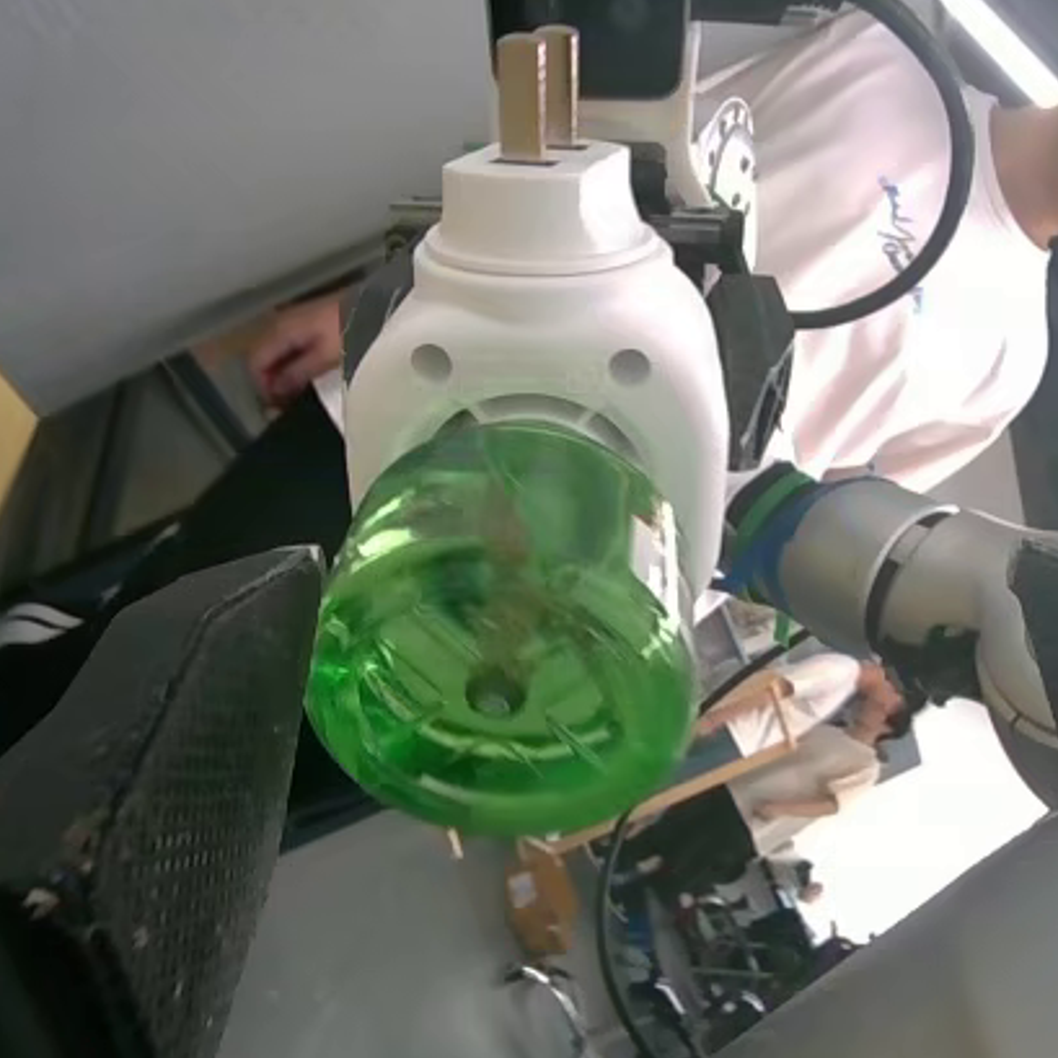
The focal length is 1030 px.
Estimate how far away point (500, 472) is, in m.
0.109
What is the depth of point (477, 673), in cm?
10.2
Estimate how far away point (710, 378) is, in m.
0.133
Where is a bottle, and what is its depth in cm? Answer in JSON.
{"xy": [508, 647], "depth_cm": 10.1}
